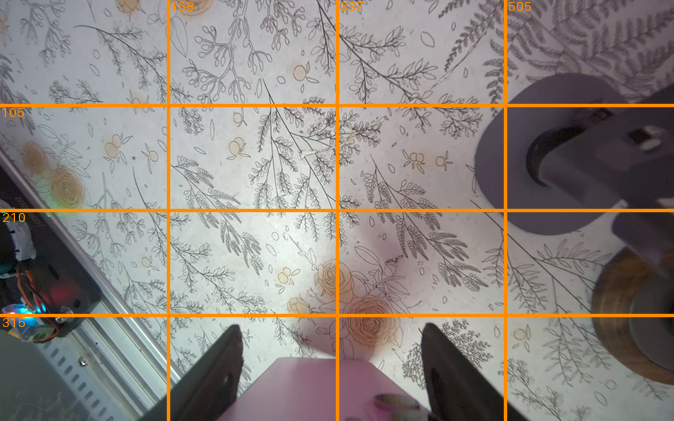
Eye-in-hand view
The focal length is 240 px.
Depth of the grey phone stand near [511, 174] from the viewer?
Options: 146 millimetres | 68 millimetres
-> 146 millimetres
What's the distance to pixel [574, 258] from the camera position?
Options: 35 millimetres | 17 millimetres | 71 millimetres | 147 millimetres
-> 147 millimetres
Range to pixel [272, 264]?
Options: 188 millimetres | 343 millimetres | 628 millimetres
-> 188 millimetres
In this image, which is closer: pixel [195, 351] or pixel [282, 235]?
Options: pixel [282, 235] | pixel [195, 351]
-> pixel [282, 235]
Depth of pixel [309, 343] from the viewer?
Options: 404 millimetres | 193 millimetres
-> 193 millimetres
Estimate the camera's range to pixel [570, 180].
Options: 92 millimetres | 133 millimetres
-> 92 millimetres
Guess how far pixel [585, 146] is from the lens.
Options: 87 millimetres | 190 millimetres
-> 87 millimetres
